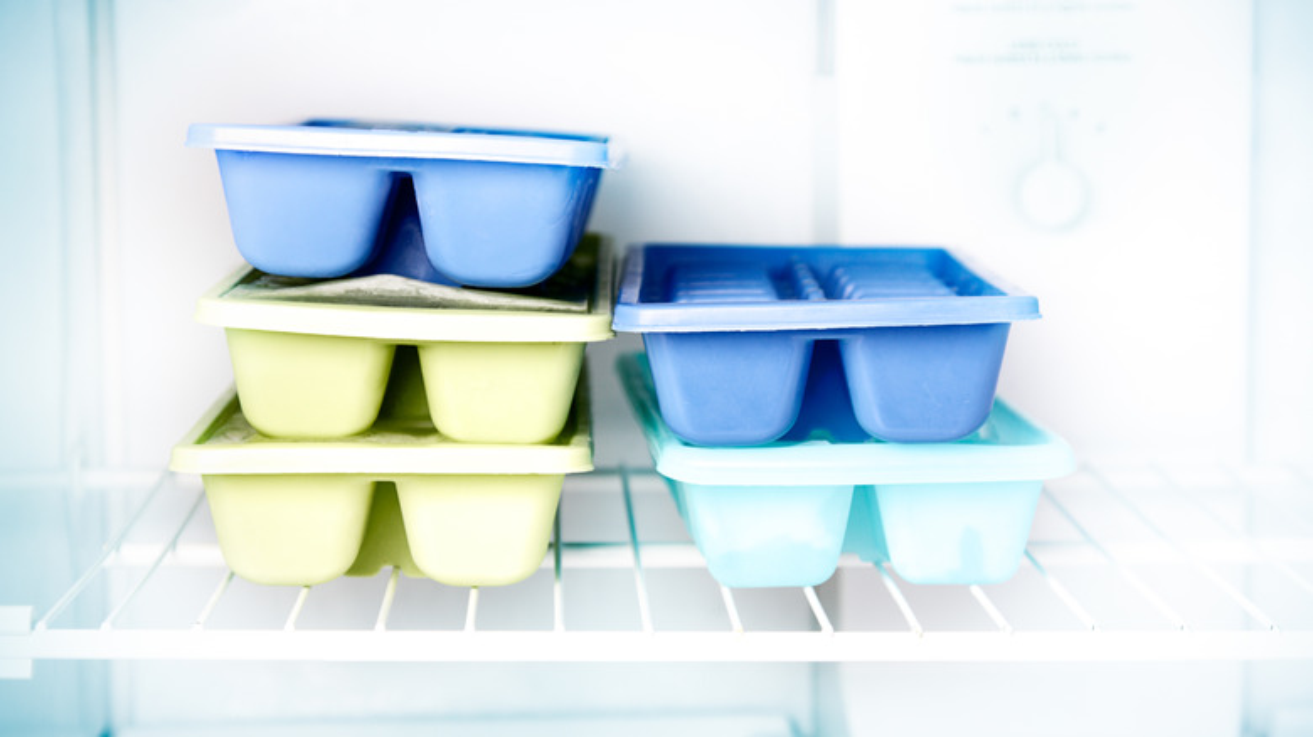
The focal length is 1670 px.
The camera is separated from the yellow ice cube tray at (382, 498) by 484 millimetres.
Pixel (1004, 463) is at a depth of 451 millimetres.
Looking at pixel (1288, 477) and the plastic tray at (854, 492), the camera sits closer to the plastic tray at (854, 492).
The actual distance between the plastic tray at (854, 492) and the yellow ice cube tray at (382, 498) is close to 136 millimetres.
